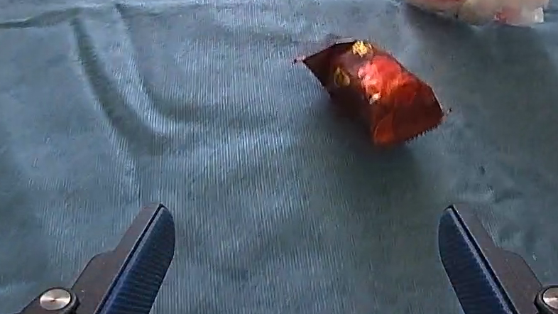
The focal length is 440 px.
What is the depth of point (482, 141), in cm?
22.3
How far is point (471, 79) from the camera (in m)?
0.252
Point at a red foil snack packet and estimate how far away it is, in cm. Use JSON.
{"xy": [371, 94], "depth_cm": 19.2}
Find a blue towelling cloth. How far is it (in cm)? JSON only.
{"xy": [41, 62], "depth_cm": 21.4}
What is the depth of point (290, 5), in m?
0.271
